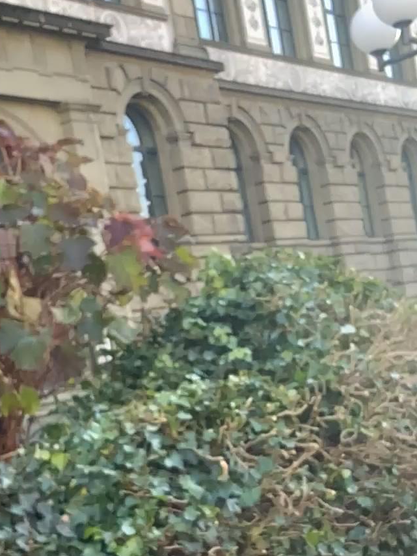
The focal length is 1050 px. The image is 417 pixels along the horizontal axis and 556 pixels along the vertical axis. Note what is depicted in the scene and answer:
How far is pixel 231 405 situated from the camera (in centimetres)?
368

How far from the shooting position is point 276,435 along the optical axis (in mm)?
3719

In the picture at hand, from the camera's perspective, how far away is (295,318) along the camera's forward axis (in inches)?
174

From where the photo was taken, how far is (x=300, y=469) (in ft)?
12.6

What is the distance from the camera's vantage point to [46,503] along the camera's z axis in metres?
3.09

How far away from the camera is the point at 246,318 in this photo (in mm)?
4536

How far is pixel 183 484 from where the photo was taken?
3389 millimetres
